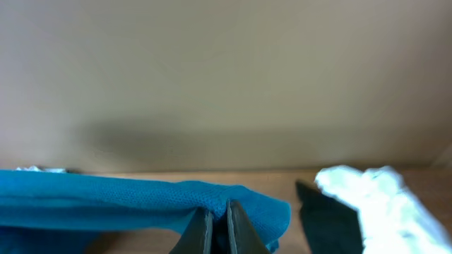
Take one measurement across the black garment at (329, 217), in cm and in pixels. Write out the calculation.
True size ≈ 12.3 cm
Edges: (301, 221), (356, 214)
Size in the image = √((356 − 301)² + (221 − 214)²) = 55 px
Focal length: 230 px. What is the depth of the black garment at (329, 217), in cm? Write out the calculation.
Distance from the camera = focal length × true size / size in the image = 230 × 12.3 / 55 = 51.4 cm
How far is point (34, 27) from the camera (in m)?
0.37
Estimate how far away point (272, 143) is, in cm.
57.2
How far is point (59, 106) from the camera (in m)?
0.52
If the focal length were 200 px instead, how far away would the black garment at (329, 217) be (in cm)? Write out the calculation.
Distance from the camera = focal length × true size / size in the image = 200 × 12.3 / 55 = 44.7 cm
